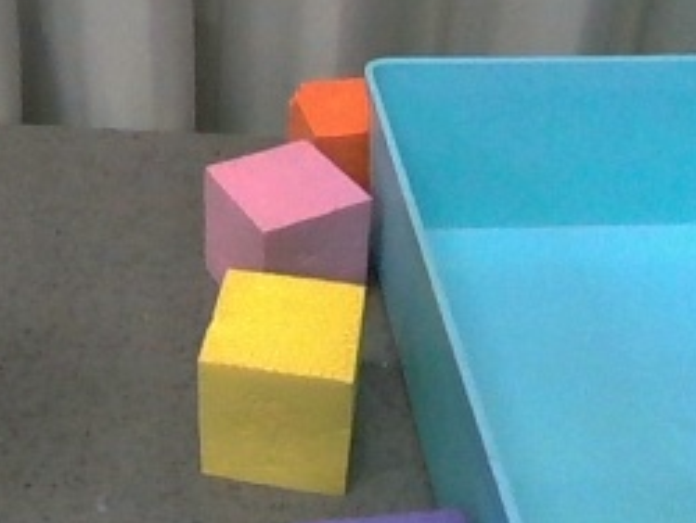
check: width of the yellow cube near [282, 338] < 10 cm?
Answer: yep
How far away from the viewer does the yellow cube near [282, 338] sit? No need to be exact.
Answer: From the lens, the yellow cube near [282, 338] is about 43 cm away.
